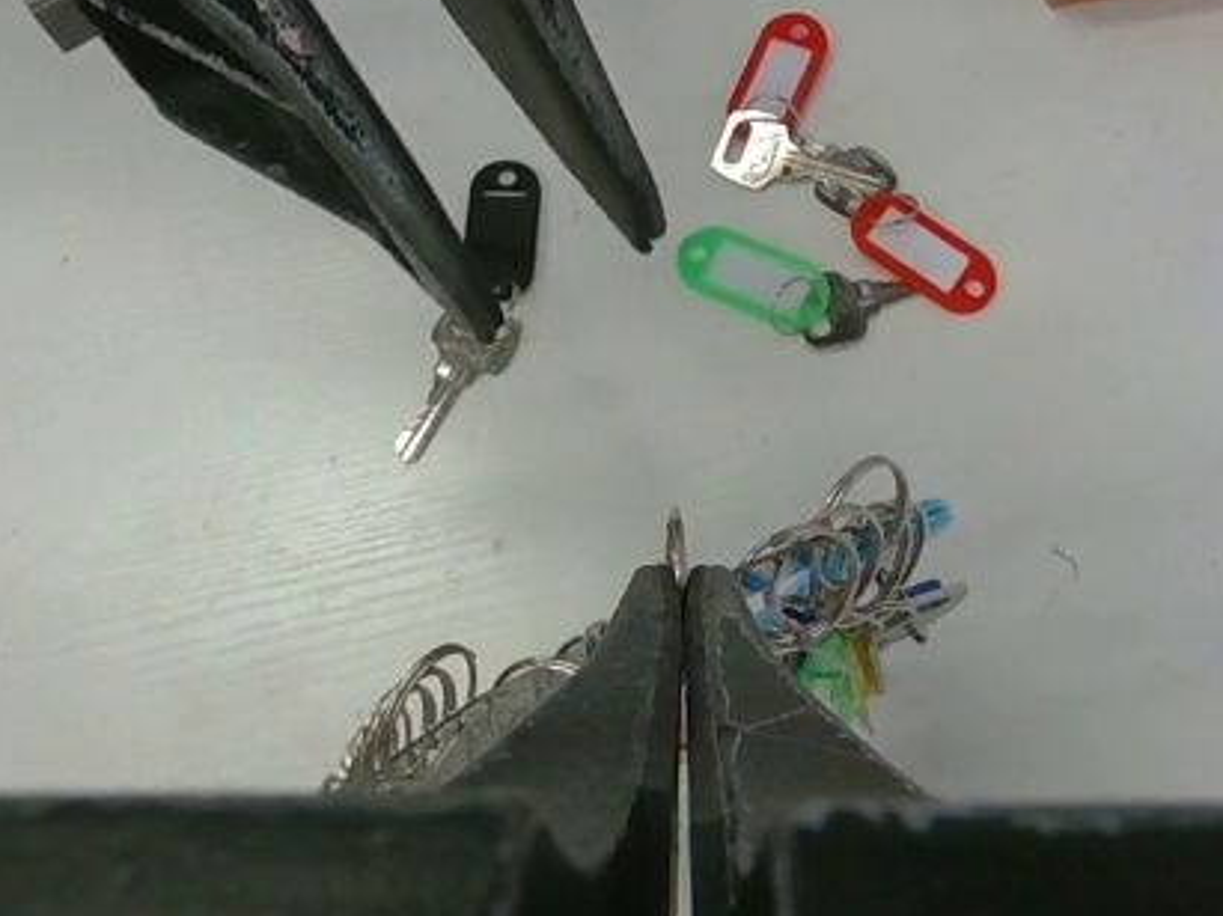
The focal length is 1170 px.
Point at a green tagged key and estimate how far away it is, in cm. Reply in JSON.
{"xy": [739, 272], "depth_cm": 35.0}
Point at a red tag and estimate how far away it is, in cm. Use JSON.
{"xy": [891, 227], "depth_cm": 35.2}
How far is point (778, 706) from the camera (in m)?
0.097
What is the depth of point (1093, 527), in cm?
32.8
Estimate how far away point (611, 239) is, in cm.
35.7
